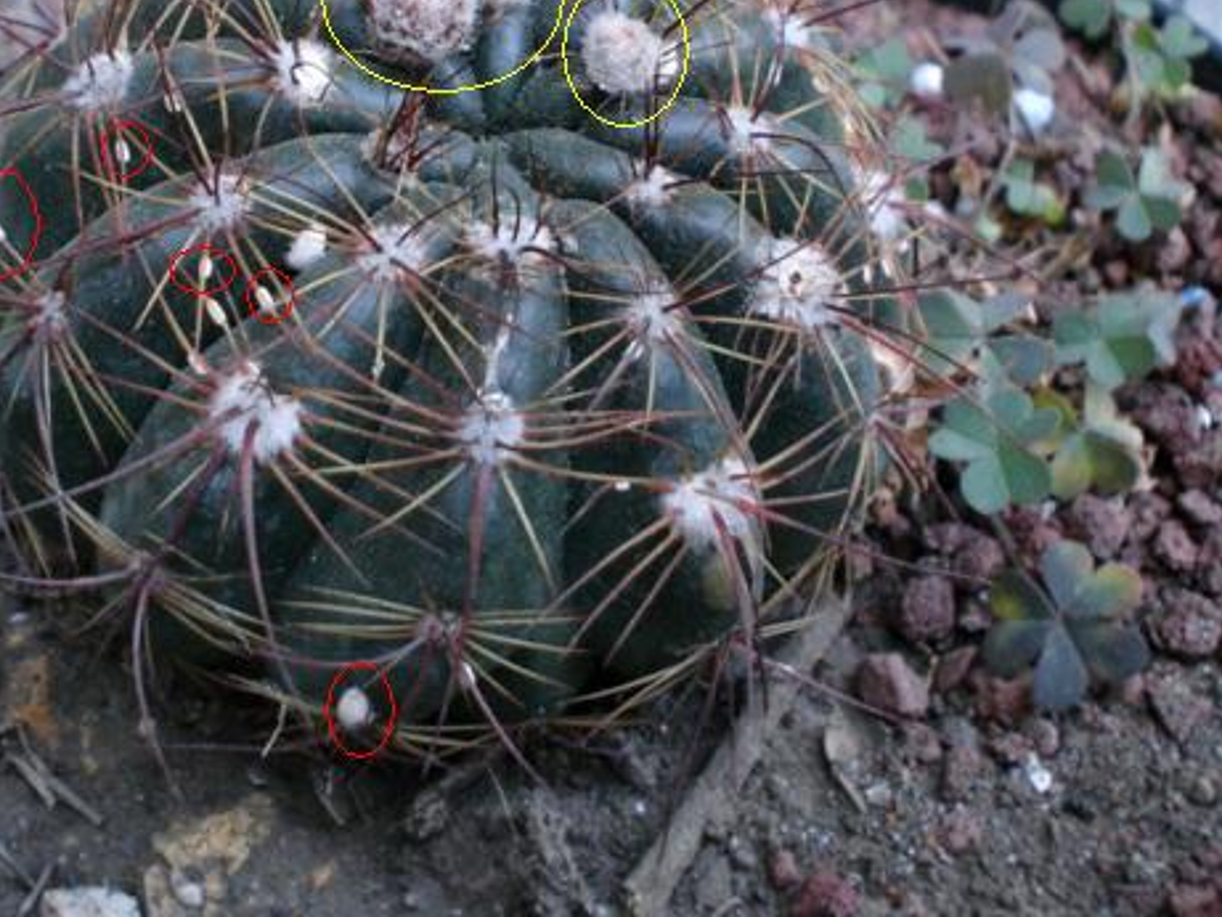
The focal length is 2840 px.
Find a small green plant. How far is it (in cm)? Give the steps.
Position in the image: (1066, 626)
Edge pixels: (987, 661), (1141, 592)
Size in pixels = √((1141 − 987)² + (661 − 592)²) = 169 px
True size ≈ 1.9 cm
Depth = focal length × true size ÷ size in pixels = 2840 × 1.9 ÷ 169 = 31.9 cm
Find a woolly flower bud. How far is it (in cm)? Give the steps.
Position in the image: (422, 11)
Edge pixels: (369, 11), (478, 9)
Size in pixels = √((478 − 369)² + (11 − 9)²) = 109 px
True size ≈ 1.1 cm
Depth = focal length × true size ÷ size in pixels = 2840 × 1.1 ÷ 109 = 28.7 cm
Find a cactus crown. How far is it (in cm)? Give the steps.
Position in the image: (438, 282)
Edge pixels: (33, 59), (852, 520)
Size in pixels = √((852 − 33)² + (520 − 59)²) = 940 px
True size ≈ 9.5 cm
Depth = focal length × true size ÷ size in pixels = 2840 × 9.5 ÷ 940 = 28.7 cm
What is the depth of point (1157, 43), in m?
0.39
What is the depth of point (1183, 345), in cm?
35.7
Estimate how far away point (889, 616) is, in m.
0.33
